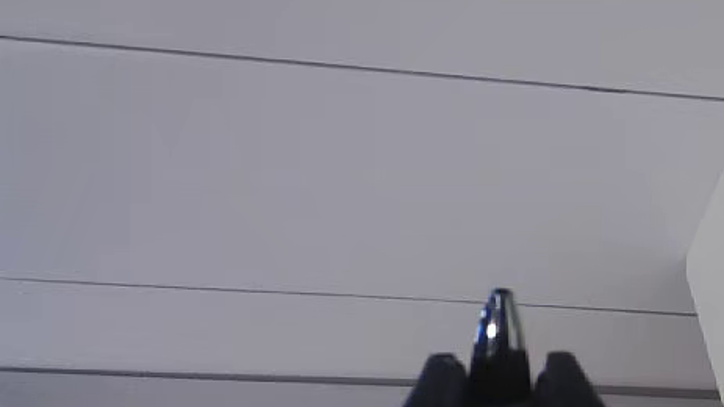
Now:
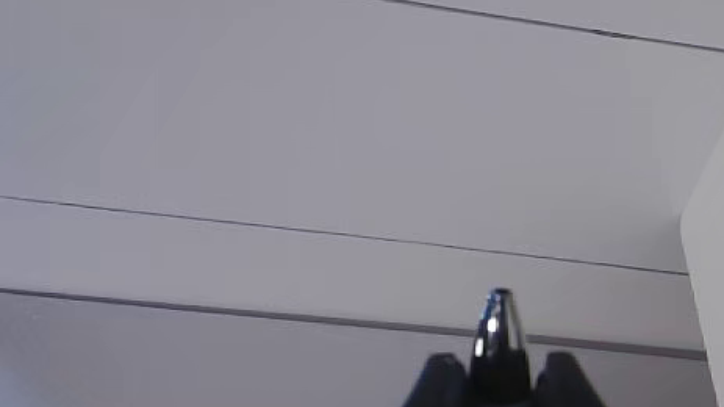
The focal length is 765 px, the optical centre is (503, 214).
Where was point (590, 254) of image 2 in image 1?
[595, 301]
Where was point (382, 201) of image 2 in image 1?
[385, 261]
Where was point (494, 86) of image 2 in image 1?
[491, 145]
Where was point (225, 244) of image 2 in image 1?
[232, 312]
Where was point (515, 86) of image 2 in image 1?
[511, 143]
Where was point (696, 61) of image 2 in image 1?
[688, 110]
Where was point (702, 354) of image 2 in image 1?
[715, 393]
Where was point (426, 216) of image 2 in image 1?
[430, 273]
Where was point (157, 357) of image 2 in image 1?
out of view
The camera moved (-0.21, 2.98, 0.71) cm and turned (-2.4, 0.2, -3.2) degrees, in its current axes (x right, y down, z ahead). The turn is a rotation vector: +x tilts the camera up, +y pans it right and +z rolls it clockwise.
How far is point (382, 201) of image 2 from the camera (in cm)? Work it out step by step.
In image 1: (385, 261)
Lens distortion: small
Without the rotation = (385, 261) rotated by (2.4, -0.2, 3.2) degrees = (381, 222)
Parallax in y = 222 − 201 = 21 px
Pixels from centre = 222 − 214 = 8 px
Depth = (focal length × move down − pixels from centre × move ahead) / parallax = (765 × 2.98 − 8 × 0.71) / 21 = (2279.7 − 5.68) / 21 = 2274.02 / 21 = 108.3 cm
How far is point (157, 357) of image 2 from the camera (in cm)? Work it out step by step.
In image 1: out of view, so can't triangulate
Estimated depth ≈ 118.4 cm
